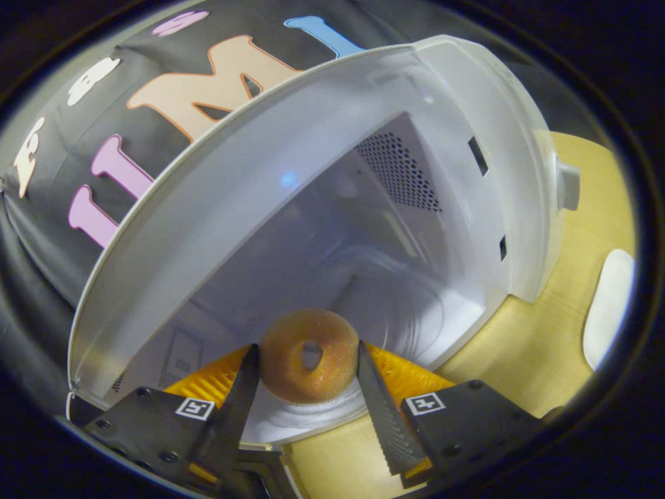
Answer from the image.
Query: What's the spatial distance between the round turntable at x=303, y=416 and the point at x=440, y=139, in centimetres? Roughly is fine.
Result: 27
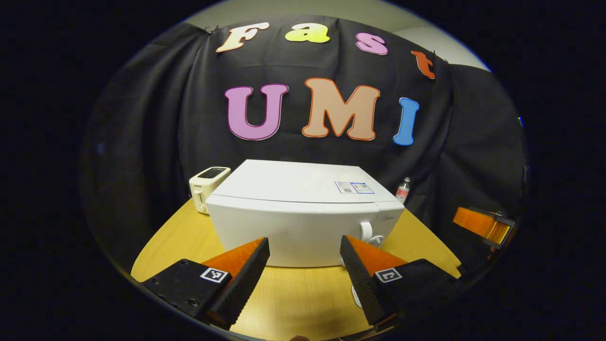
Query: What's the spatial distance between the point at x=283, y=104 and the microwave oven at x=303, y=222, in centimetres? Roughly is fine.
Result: 58
